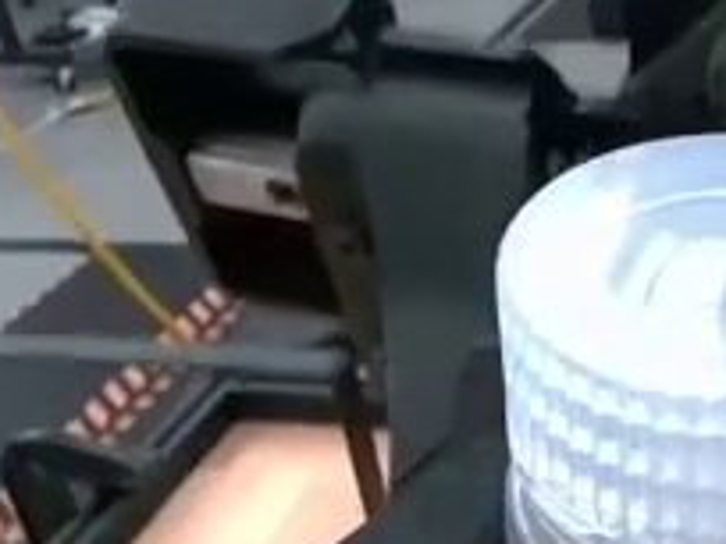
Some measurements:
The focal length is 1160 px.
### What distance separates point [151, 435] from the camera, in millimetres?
584 mm.

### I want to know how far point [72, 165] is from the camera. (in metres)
3.631 m.

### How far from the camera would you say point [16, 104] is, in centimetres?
430.0 cm.

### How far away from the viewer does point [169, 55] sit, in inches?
6.1 in.

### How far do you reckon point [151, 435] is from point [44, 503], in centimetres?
5.5 cm.

